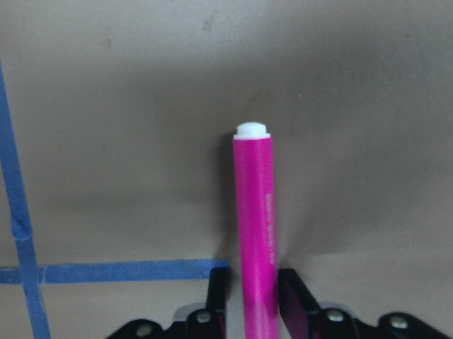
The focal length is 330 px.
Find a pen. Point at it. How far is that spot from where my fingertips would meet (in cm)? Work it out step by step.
Where the fingertips would meet: pixel (253, 288), depth ≈ 16.0 cm
Pen: pixel (252, 141), depth ≈ 13.2 cm
Forward = object depth - fingertip depth = 13.2 - 16.0 = -2.8 cm
Right of the fingertips ≈ -0.3 cm
Down from the fingertips ≈ -6.9 cm
Total distance = sqrt(forward^2 + right^2 + down^2) = sqrt((-2.8)^2 + (-0.3)^2 + (-6.9)^2) = 7.5 cm
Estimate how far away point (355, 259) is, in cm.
14.9
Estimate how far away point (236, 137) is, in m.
0.136
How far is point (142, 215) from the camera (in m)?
0.158
